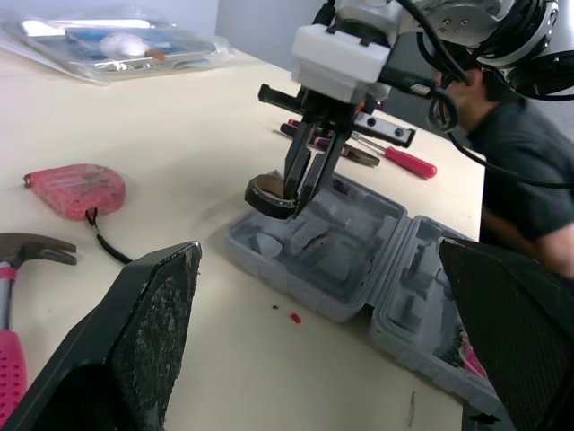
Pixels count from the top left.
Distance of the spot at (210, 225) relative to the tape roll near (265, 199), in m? about 0.073 m
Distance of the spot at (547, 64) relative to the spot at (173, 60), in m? about 0.562 m
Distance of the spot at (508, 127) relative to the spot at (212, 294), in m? about 0.731 m
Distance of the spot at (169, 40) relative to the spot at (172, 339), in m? about 0.720 m
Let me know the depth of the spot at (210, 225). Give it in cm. about 29.6 cm
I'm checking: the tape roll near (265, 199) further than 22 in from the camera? no
